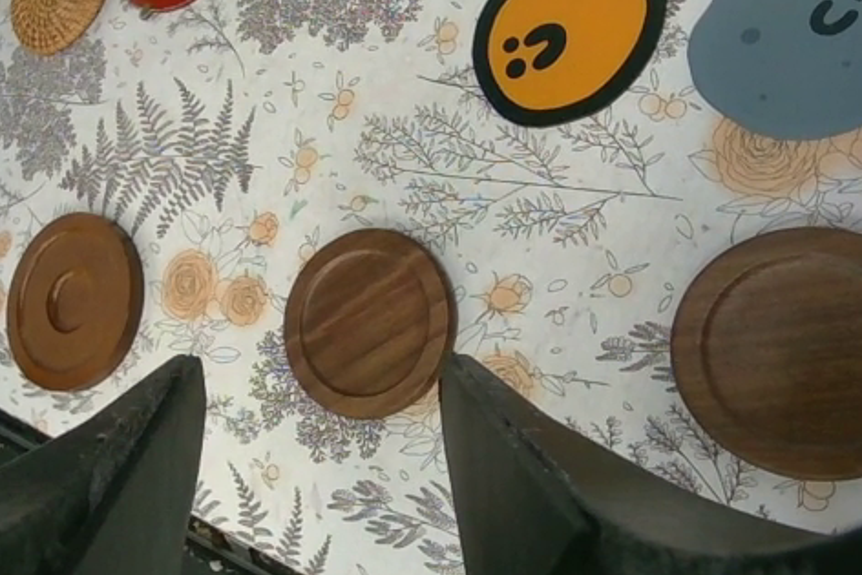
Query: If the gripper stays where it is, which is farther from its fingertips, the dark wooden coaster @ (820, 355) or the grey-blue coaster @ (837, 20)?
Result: the grey-blue coaster
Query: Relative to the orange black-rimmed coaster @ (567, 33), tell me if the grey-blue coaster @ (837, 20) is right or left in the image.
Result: right
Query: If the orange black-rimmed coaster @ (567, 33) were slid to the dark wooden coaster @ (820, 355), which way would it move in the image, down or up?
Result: down
